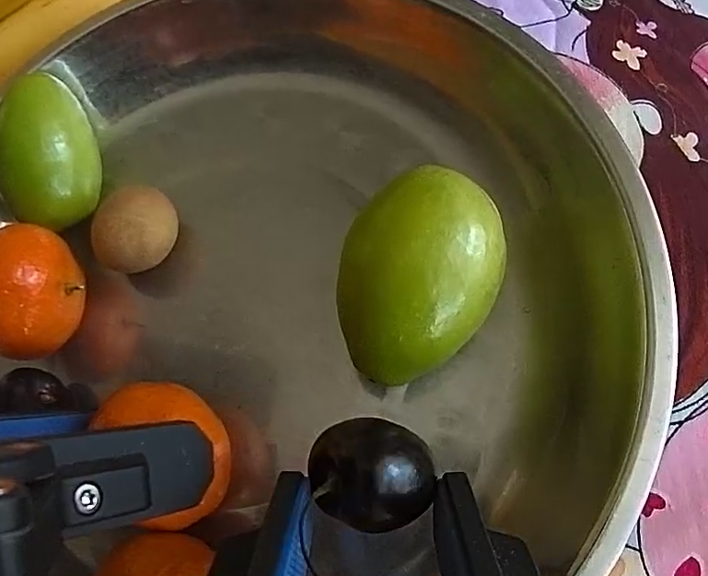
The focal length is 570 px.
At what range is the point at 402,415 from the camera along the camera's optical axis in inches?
5.83

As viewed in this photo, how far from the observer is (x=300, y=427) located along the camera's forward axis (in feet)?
0.493

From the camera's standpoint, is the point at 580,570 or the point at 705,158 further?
the point at 705,158

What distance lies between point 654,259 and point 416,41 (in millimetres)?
98

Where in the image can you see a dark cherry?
(371, 472)

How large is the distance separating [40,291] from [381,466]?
104mm

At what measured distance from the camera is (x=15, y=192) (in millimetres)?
156

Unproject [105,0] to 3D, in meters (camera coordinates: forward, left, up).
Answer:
(0.212, 0.110, 0.130)

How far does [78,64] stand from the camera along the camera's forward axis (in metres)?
0.176

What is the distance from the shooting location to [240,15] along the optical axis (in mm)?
179

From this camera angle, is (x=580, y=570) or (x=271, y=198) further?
(x=271, y=198)

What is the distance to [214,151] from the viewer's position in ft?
0.607

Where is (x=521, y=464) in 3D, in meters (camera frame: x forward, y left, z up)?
(0.135, -0.043, -0.045)

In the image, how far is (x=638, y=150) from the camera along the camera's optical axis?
0.163 metres

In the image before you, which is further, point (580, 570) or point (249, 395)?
point (249, 395)

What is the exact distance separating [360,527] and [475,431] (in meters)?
0.046

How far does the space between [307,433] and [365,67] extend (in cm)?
11.8

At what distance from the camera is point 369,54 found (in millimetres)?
177
